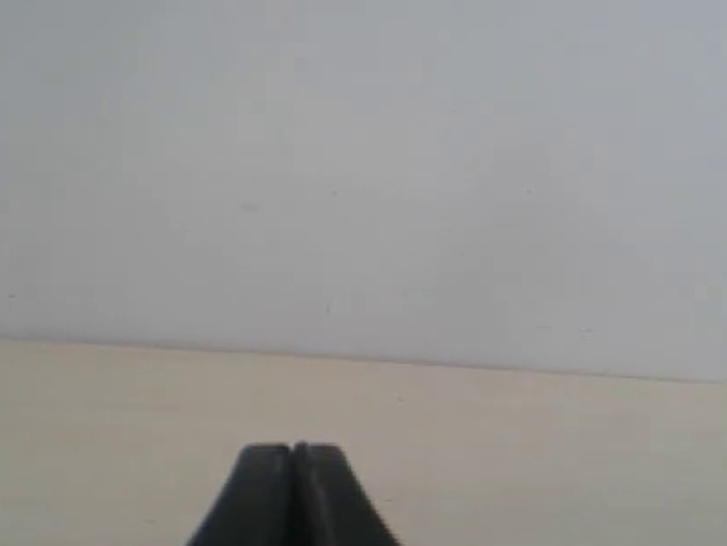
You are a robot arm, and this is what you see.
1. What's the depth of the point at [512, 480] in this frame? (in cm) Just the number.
62.0
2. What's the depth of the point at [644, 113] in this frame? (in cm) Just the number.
74.8
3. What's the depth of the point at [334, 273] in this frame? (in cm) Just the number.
72.5
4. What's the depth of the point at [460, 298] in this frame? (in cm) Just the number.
76.6
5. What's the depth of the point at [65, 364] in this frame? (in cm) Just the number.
64.7
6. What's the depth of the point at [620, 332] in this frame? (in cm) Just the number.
82.6
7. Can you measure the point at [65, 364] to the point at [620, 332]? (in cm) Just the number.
49.2
